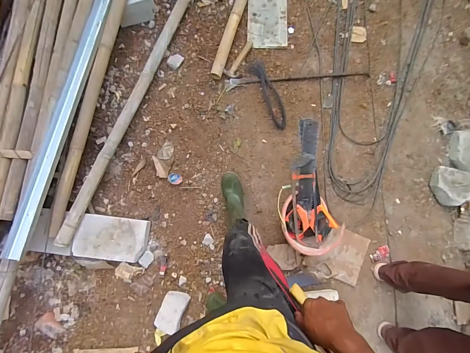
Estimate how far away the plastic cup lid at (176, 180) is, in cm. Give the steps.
Edge pixels: (167, 179), (182, 179)
Actual span: about 8.0 cm
Span in pixels = 182 - 167 = 15 px
Focal length: about 260 px
Distance from the camera = focal length * actual span / span in pixels = 260 * 8.0 / 15 = 138.7 cm
